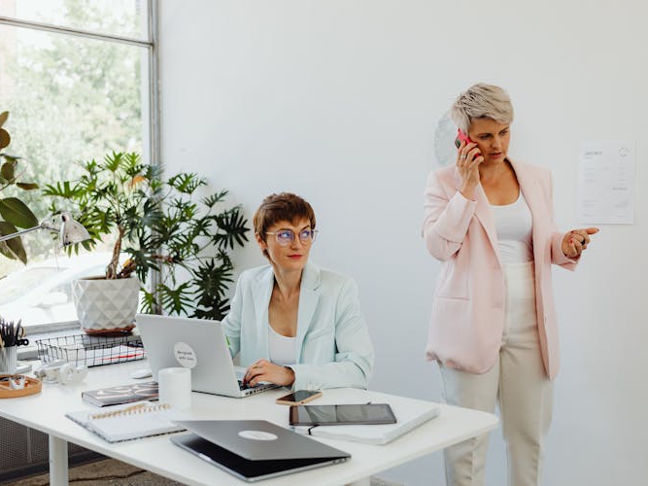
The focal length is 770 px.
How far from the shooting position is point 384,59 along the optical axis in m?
3.61

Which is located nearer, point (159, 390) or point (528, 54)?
point (159, 390)

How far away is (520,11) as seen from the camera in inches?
122

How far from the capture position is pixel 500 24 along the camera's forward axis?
3163 millimetres

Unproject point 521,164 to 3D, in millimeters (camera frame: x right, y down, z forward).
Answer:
(651, -258, 2542)

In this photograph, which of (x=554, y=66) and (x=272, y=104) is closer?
(x=554, y=66)

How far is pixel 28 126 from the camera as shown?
4348mm

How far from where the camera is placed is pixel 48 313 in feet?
14.6

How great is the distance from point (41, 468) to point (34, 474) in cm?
4

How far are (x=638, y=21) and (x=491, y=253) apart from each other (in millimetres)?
1087

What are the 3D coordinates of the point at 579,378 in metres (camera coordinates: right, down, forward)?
(0.99, 0.53, 2.99)

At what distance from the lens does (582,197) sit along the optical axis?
116 inches

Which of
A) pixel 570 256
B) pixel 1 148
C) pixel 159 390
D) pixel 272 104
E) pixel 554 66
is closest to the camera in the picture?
pixel 159 390

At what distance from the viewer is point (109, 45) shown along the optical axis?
4.72 meters

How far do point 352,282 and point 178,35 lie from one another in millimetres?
2828

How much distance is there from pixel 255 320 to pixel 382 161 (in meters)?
1.35

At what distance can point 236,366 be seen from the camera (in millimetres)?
2602

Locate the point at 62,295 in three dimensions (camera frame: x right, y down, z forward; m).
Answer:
(-1.51, 0.31, 4.48)

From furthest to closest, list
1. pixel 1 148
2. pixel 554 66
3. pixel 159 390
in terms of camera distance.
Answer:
pixel 1 148 > pixel 554 66 > pixel 159 390

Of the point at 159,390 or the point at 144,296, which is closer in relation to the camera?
the point at 159,390

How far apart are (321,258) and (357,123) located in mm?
707

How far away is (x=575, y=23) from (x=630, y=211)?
0.75m

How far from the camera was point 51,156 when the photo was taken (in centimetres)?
443
